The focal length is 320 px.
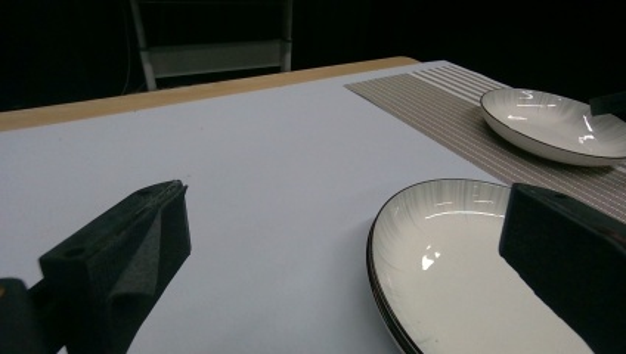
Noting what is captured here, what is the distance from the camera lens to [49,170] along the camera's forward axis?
0.941 feet

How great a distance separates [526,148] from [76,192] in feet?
1.53

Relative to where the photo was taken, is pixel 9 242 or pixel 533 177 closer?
pixel 9 242

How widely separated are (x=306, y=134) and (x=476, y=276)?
229mm

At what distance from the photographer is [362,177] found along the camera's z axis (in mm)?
320

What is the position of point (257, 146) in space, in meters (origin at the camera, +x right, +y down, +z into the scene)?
(-0.060, -0.033, 0.349)

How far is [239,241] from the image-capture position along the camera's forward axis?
0.796ft

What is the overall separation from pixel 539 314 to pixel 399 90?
14.95 inches

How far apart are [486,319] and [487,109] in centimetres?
33.2

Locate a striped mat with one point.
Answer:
(434,103)

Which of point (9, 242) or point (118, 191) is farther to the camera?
point (118, 191)

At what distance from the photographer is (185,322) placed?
7.44 inches

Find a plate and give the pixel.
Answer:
(451,272)

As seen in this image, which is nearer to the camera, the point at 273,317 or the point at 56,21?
the point at 273,317

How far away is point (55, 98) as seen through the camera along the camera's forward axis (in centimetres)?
136.1

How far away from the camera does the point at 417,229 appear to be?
9.58 inches

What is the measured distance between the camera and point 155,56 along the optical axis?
148.8cm

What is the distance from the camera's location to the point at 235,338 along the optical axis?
0.18 metres

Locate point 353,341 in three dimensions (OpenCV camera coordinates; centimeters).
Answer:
(2.4, 9.8, 19.0)
